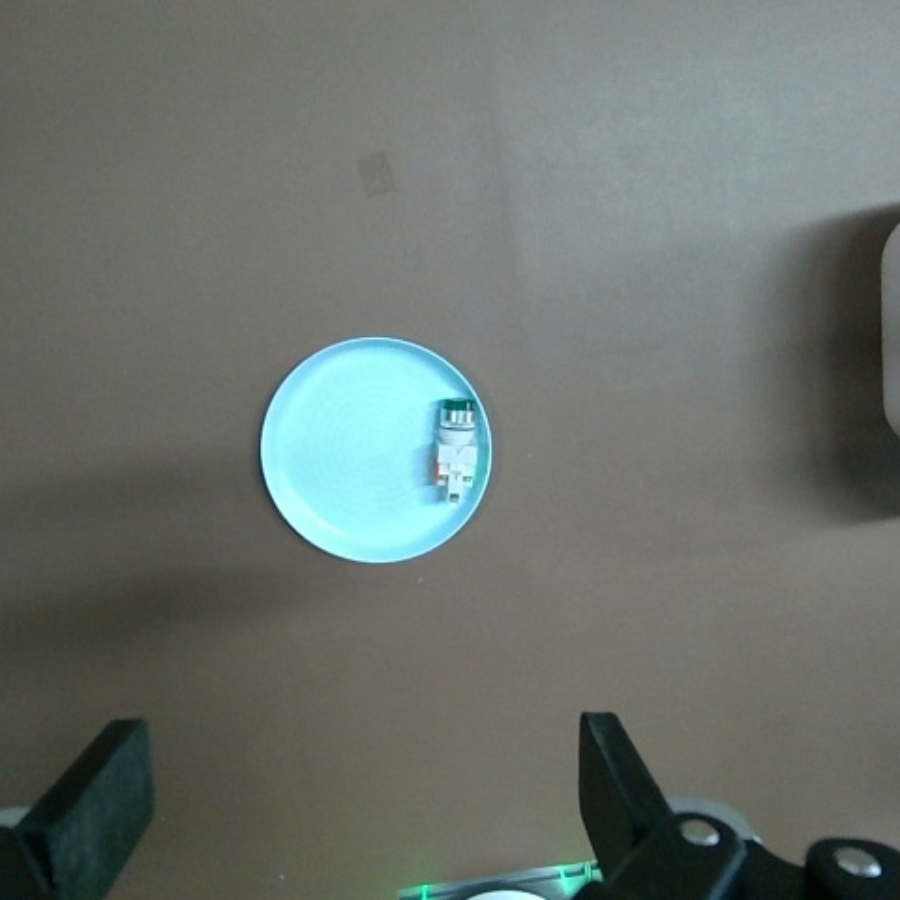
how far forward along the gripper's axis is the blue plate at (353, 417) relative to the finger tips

43.4 centimetres

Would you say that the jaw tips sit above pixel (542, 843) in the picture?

yes

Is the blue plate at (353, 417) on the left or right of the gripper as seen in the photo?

left

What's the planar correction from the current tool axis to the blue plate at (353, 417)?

left 4.0 centimetres, then up 5.7 centimetres

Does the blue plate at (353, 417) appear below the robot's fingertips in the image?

no

